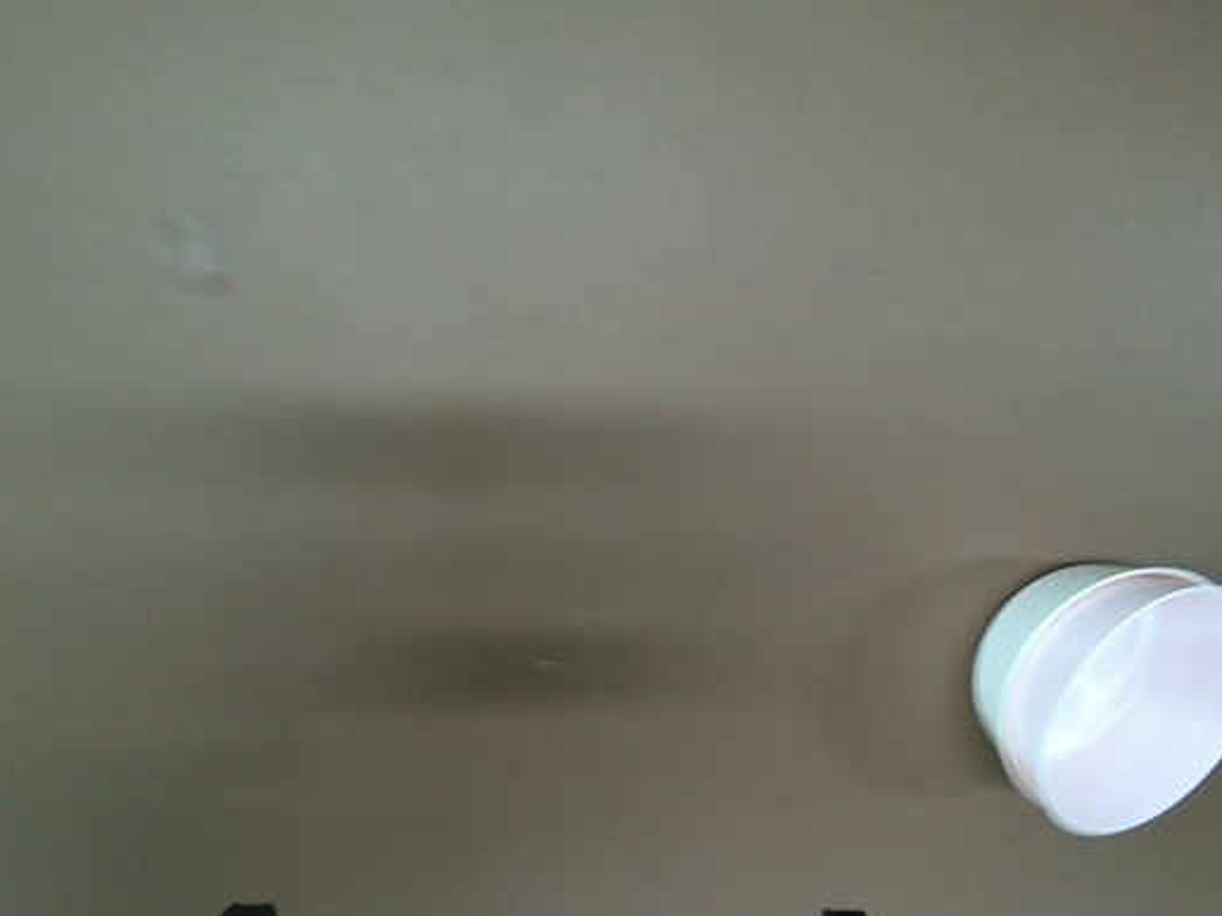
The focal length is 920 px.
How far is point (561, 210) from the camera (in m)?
0.351
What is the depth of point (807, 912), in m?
0.467
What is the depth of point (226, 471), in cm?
36.0
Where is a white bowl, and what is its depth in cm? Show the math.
Position in the image: (1116, 675)
Endpoints: (1013, 783), (1211, 585)
Size in the image = sqrt((1211 - 1013)^2 + (783 - 585)^2) = 280 px
Physical size: about 12.0 cm
Distance = focal length * physical size / size in the image = 920 * 12.0 / 280 = 39.4 cm
